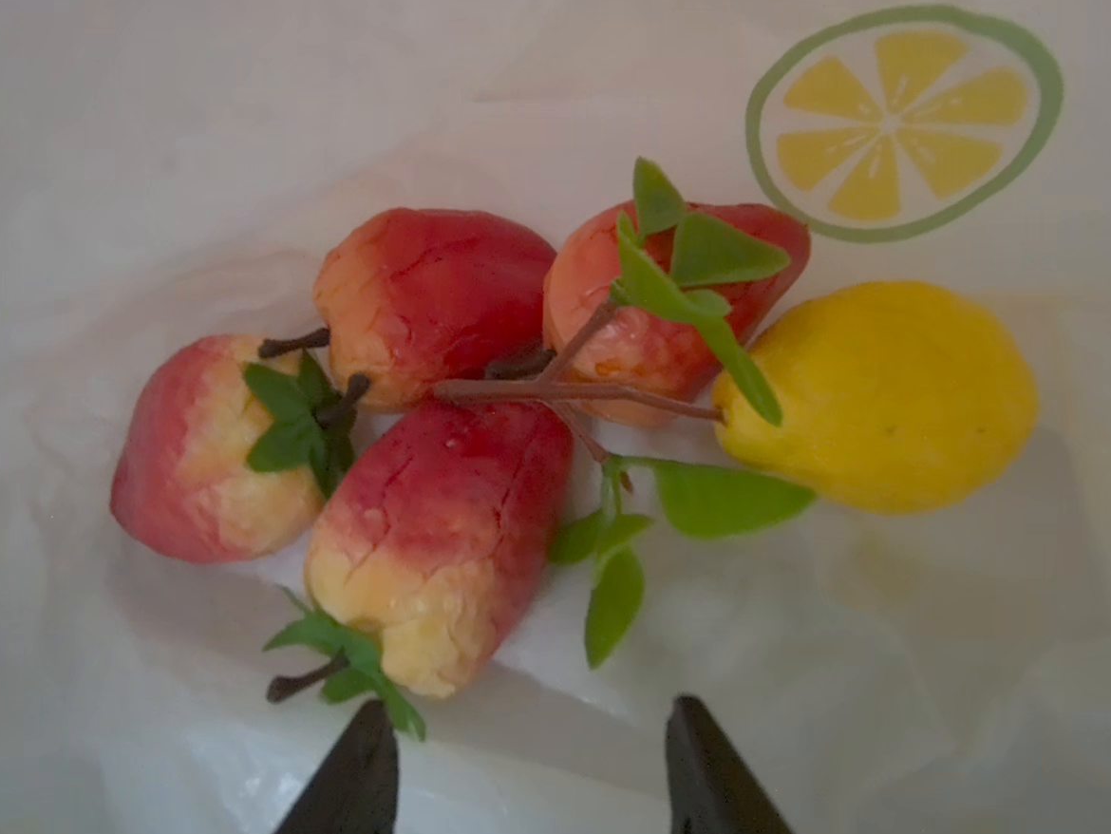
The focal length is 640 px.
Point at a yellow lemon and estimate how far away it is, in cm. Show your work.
Location: (899, 374)
Edge pixels: (833, 500), (926, 284)
Apparent size = √((926 − 833)² + (500 − 284)²) = 235 px
Physical size ≈ 5.2 cm
Depth = focal length × physical size / apparent size = 640 × 5.2 / 235 = 14.2 cm
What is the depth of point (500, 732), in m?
0.156
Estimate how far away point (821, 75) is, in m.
0.223
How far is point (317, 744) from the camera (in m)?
0.160
